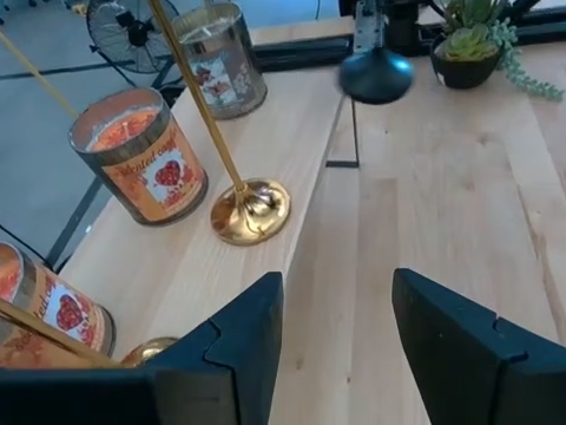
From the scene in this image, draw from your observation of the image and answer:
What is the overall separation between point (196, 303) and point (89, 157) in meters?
0.128

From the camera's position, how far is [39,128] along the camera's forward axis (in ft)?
8.677

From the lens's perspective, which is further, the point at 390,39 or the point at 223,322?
the point at 390,39

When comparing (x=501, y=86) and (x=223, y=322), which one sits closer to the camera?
(x=223, y=322)

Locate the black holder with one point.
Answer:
(376, 77)

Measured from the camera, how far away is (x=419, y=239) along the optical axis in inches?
17.13

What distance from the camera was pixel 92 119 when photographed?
0.314 meters

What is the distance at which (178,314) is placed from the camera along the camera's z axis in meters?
0.274

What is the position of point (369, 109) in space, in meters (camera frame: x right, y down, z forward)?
(0.137, -0.163, 0.600)

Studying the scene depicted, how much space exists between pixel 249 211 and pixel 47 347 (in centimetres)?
15.3

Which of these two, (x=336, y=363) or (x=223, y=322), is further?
(x=336, y=363)

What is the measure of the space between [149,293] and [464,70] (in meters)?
0.517

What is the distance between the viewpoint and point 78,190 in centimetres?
211.6

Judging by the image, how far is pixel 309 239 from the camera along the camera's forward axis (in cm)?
47.2

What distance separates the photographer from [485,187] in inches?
18.01

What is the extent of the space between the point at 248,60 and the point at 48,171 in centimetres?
234.1

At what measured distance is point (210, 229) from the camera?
0.317 metres

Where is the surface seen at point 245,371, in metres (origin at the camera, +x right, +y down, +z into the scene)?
(-0.006, 0.027, 0.064)
